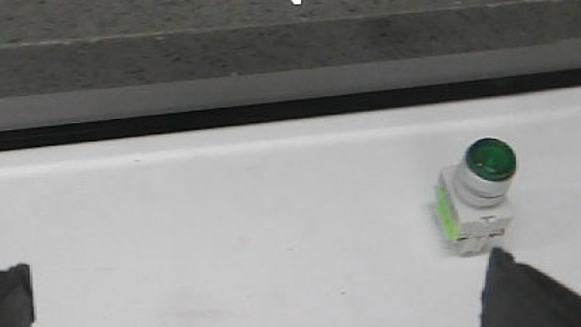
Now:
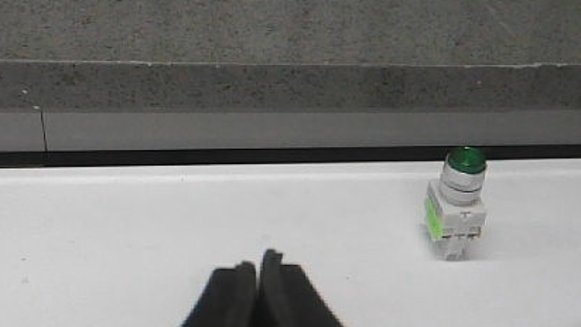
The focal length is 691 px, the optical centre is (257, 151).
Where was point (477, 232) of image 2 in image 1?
[500, 232]
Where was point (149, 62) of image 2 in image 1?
[66, 42]
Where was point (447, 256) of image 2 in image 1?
[463, 253]
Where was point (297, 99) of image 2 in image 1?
[270, 62]
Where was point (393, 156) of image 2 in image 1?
[394, 101]
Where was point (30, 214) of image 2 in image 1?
out of view
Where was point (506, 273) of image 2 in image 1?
hidden
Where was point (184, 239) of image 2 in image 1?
[141, 255]
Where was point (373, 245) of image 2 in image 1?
[371, 240]
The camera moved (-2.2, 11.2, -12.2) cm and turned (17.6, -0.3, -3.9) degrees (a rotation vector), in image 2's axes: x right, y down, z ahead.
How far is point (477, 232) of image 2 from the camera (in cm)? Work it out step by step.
Same point in image 1: (500, 232)
Lens distortion: small
Corrected for the turn = (500, 232) rotated by (-17.6, 0.3, 3.9) degrees = (513, 482)
Shift in y = 482 - 232 = 250 px
Pixels from centre = 482 - 151 = 331 px
Depth = (focal length × move down - pixels from centre × move ahead) / shift = (691 × 11.2 - 331 × (-12.2)) / 250 = (7739.2 - (-4038.2)) / 250 = 11777.4 / 250 = 47.1 cm
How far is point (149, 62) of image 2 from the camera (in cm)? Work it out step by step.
Same point in image 1: (66, 42)
Lens distortion: small
Corrected for the turn = (66, 42) rotated by (-17.6, 0.3, 3.9) degrees = (71, 243)
Shift in y = 243 - 62 = 181 px
Pixels from centre = 243 - 151 = 92 px
Depth = (focal length × move down - pixels from centre × move ahead) / shift = (691 × 11.2 - 92 × (-12.2)) / 181 = (7739.2 - (-1122.4)) / 181 = 8861.6 / 181 = 49.0 cm
